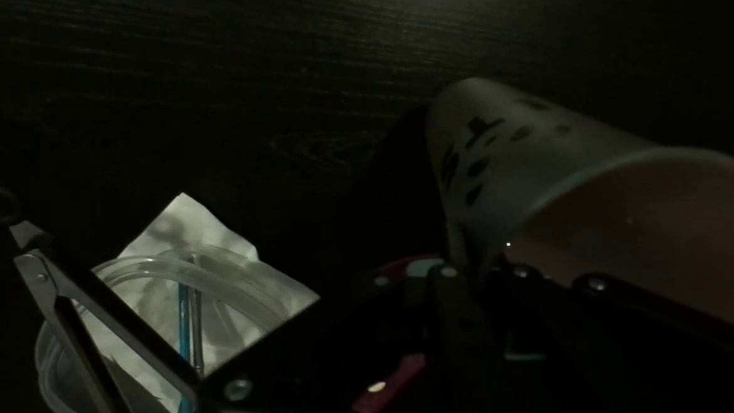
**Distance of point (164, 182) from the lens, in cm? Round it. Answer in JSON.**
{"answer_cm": 35}

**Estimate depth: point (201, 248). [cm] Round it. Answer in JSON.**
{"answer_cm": 37}

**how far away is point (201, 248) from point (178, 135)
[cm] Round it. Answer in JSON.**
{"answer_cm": 9}

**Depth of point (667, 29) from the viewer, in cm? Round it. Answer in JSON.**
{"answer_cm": 34}

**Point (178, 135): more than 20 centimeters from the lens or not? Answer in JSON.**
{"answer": true}

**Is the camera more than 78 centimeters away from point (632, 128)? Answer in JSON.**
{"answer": false}

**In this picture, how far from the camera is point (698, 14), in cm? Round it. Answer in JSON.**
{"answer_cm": 34}

